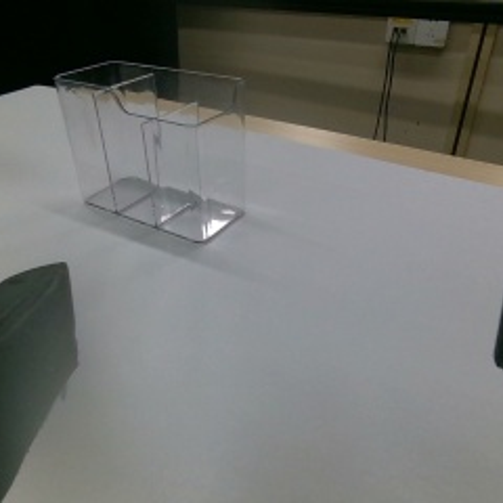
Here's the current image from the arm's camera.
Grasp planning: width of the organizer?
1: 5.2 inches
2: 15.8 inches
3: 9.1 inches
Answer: 1: 5.2 inches
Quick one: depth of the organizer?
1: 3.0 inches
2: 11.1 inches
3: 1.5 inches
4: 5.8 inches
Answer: 2: 11.1 inches
